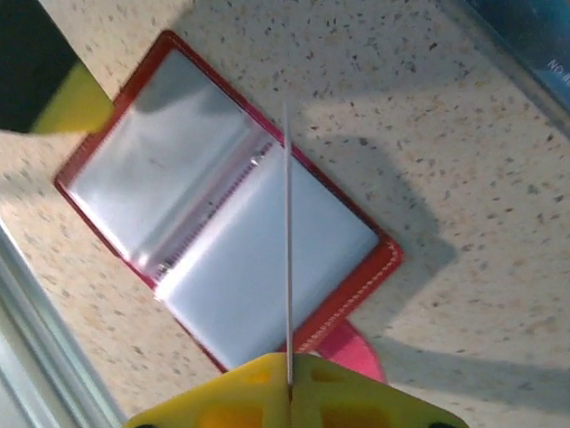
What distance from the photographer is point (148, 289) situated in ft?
0.751

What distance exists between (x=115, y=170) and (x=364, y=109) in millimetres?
126

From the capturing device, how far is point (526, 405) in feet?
0.587

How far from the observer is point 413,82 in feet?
0.611

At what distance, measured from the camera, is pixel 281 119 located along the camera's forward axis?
0.204m

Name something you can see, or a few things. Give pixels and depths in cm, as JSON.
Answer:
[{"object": "blue card", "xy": [551, 18], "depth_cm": 15.3}, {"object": "holder", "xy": [250, 266], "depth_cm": 20.1}]

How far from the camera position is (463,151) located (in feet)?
0.596

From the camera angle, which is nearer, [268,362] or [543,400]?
[268,362]

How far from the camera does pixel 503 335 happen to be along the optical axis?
0.180 m

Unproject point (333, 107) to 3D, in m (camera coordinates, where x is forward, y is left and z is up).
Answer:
(0.197, -0.022, 0.048)

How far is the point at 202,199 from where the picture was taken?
0.207 m

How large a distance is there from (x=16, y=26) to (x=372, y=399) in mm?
161

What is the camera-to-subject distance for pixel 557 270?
0.569 feet

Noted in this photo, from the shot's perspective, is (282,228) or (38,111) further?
(282,228)

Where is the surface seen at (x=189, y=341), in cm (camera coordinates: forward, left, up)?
(22.3, 4.9, -6.5)

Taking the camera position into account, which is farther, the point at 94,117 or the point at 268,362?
the point at 94,117

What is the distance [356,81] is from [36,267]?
203 millimetres

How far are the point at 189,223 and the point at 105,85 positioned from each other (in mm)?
90
